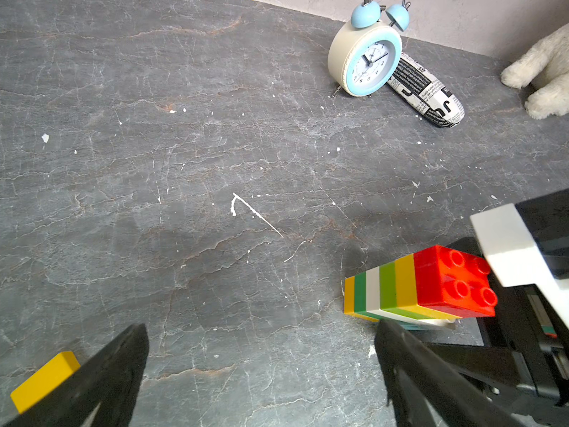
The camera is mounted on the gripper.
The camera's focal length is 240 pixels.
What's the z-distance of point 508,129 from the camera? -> 44.7 centimetres.
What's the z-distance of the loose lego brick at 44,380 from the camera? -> 14.9 centimetres.
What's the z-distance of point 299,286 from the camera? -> 23.8 centimetres.
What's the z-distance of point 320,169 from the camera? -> 30.2 centimetres.
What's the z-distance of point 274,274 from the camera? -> 23.5 centimetres.
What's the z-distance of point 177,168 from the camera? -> 24.9 centimetres.
